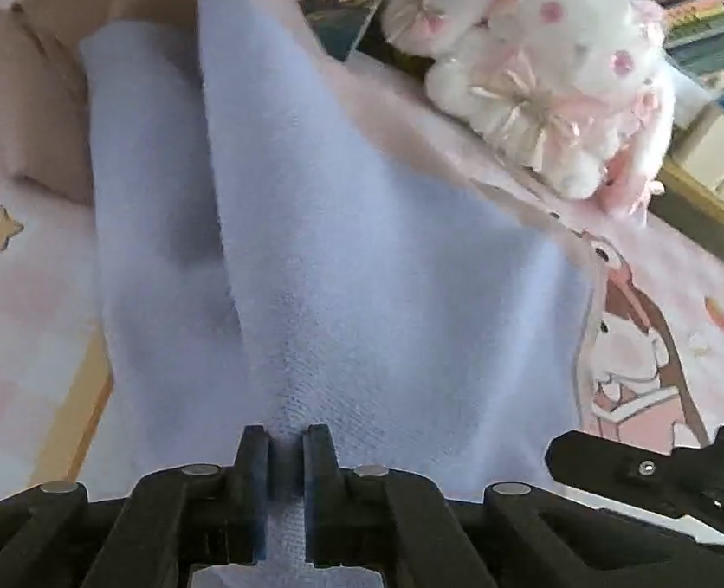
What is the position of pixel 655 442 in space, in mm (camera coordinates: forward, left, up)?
(341, -171, -85)

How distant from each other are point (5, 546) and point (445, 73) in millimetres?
454

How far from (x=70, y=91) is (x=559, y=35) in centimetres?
32.8

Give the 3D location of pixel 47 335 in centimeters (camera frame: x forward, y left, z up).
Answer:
(21.7, 11.5, -1.6)

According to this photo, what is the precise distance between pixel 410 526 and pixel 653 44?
450mm

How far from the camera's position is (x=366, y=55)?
1.626 ft

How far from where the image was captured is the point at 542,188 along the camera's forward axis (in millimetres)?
477

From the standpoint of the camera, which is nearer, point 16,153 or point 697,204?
point 16,153

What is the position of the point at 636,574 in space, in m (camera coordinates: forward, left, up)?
(0.069, -0.034, -0.034)

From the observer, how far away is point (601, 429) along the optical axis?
32.6 cm

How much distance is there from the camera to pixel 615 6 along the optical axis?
15.92 inches

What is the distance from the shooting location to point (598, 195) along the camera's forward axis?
49.6cm

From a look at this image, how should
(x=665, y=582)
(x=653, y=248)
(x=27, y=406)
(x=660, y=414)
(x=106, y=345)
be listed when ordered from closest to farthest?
(x=665, y=582), (x=27, y=406), (x=106, y=345), (x=660, y=414), (x=653, y=248)

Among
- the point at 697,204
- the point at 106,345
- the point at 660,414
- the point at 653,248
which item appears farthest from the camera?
the point at 697,204

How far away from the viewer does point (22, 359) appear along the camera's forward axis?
20.6 cm

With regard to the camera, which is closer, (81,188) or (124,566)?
(124,566)

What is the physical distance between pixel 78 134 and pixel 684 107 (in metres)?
0.551

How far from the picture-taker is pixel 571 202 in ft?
1.609

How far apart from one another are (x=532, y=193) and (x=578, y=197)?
4.4cm

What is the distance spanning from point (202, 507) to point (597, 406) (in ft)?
0.953

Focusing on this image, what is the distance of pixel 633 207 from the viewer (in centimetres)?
48.5

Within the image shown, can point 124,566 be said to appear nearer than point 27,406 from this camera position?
Yes

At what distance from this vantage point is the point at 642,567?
70 mm
